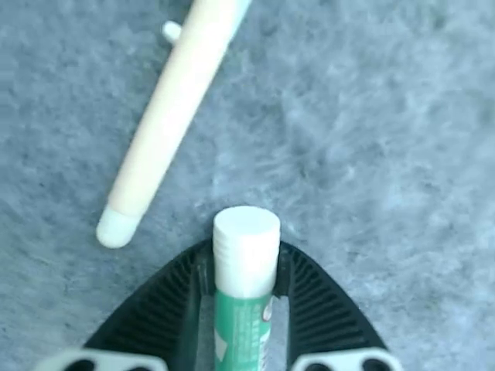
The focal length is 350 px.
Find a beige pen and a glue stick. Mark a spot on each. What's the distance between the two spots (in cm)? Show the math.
Beige pen: at (210, 26), depth ≈ 8.4 cm
Glue stick: at (246, 231), depth ≈ 9.8 cm
Difference across the image ≈ 5.2 cm
Depth difference = 9.8 - 8.4 = 1.4 cm
Total distance = √(difference across the image² + depth difference²) = √(5.2² + 1.4²) = 5.4 cm
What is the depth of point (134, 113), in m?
0.10
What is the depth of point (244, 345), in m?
0.11
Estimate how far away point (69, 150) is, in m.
0.11
